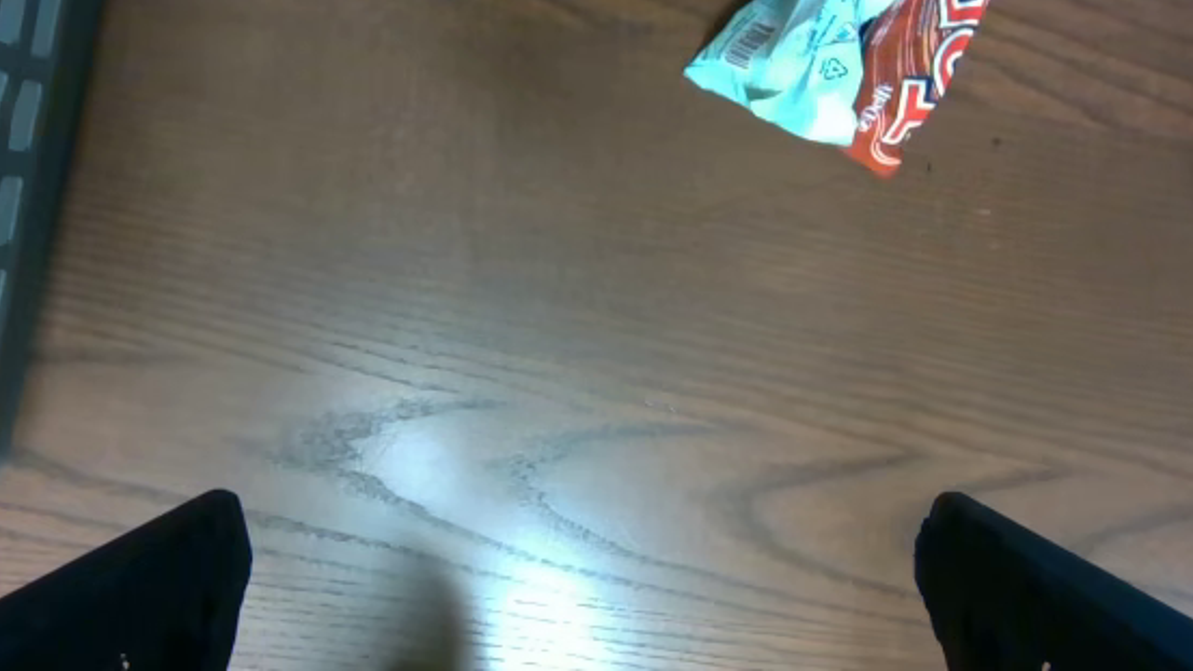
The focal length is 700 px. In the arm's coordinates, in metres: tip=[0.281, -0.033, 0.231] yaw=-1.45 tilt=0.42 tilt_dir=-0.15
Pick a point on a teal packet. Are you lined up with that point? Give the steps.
Teal packet: at (779, 63)
Spot straight below the gripper: (519, 328)
Error right in the picture ≈ 0.107 m
Error up in the picture ≈ 0.117 m
Picture right, in the arm's axes = (cos(yaw), sin(yaw)) = (cos(-1.45), sin(-1.45)) = (0.121, -0.993)
Picture up, in the arm's axes = (-sin(yaw), cos(yaw)) = (0.993, 0.121)
Move = error right × picture right + error up × picture up = 0.107 × (0.121, -0.993) + 0.117 × (0.993, 0.121) = (0.129, -0.092) m
New position = tip + move = (0.281, -0.033) + (0.129, -0.092) = (0.410, -0.125) m
Distance to move = √(0.129² + (-0.092)²) = 0.158 m
Lined up (within 0.02 m)? 0.158 ≥ 0.02, so no
